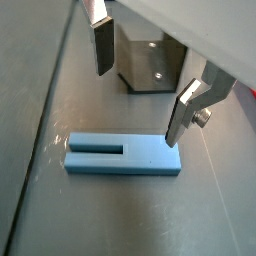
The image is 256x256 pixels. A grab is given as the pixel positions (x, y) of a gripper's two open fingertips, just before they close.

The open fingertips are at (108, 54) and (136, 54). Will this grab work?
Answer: Yes

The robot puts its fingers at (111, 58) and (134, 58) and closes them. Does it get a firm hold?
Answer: Yes

